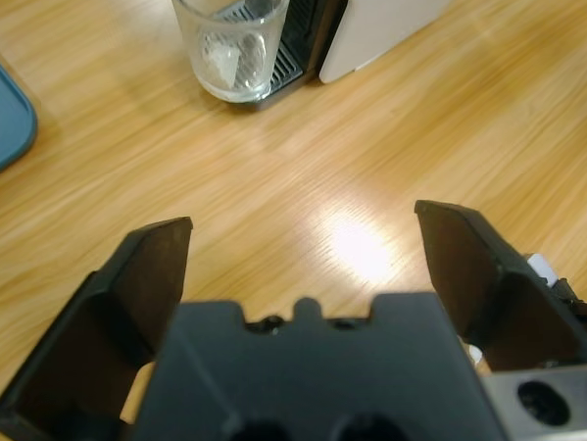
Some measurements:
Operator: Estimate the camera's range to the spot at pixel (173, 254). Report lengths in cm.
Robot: 10.5 centimetres.
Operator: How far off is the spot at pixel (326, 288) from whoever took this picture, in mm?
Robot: 265 millimetres.
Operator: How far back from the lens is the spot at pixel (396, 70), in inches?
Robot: 12.6 inches.
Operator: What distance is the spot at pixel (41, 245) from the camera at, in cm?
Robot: 22.6 centimetres.
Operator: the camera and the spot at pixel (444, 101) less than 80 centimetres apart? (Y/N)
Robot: Y.
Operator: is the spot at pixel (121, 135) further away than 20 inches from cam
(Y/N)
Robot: N.
